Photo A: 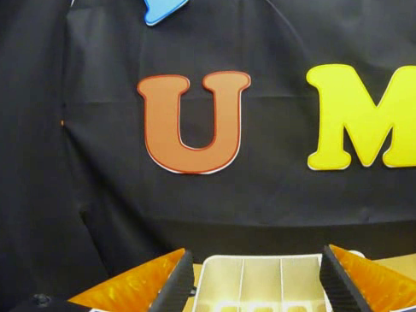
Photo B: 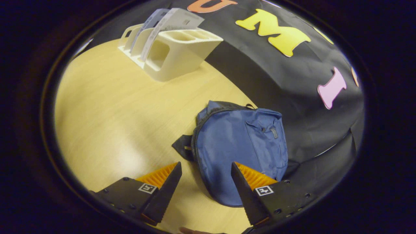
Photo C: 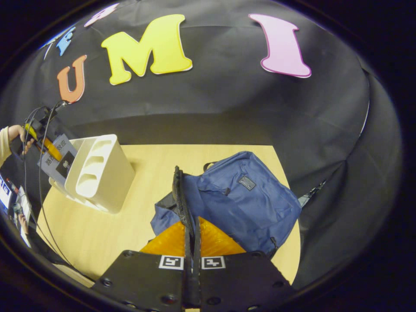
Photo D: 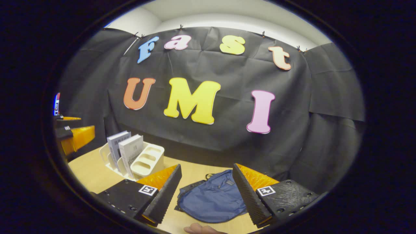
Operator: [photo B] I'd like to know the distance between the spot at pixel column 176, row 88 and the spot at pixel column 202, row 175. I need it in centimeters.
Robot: About 29.3 cm apart.
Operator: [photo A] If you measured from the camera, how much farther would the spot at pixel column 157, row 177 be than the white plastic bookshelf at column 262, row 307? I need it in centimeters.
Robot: 17.2 cm more distance.
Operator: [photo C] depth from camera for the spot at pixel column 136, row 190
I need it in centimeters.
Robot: It's about 45.9 cm away.
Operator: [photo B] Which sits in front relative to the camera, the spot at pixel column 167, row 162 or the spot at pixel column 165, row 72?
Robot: The spot at pixel column 167, row 162, it seems.
